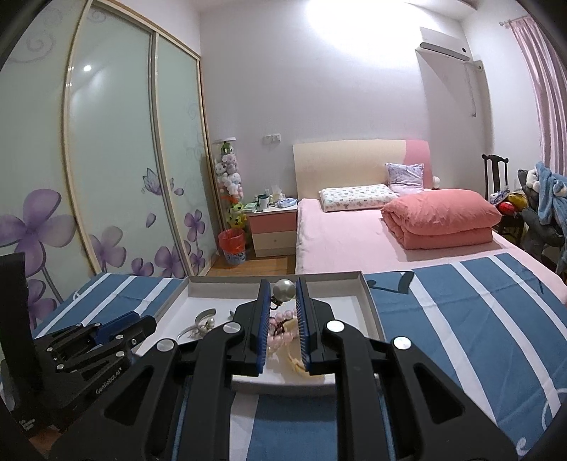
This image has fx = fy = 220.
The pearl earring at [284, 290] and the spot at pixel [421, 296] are 30.2 centimetres apart.
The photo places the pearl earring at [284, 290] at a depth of 12.4 centimetres.
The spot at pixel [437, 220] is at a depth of 92.0 centimetres.
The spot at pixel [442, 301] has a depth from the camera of 27.5 centimetres.
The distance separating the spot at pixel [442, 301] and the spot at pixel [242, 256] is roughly 191.1 centimetres.
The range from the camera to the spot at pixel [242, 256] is 206.5 centimetres.
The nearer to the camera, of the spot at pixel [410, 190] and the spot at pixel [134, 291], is the spot at pixel [134, 291].
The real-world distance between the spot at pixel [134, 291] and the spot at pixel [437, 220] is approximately 126.5 centimetres.
